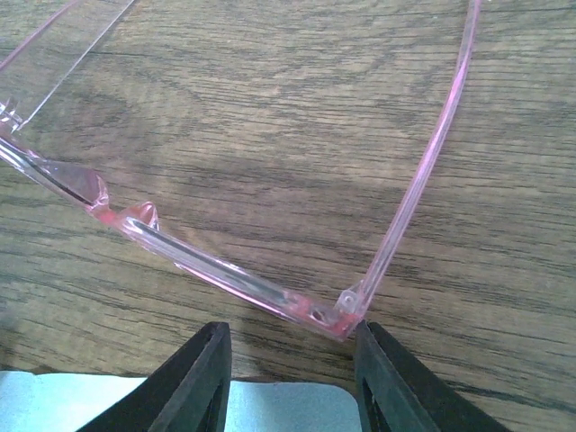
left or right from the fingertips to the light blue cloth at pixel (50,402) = left
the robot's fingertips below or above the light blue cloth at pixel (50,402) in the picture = above
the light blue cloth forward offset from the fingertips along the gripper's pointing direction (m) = 0.008
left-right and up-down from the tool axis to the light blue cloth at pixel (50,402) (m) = left by 0.083, down by 0.037
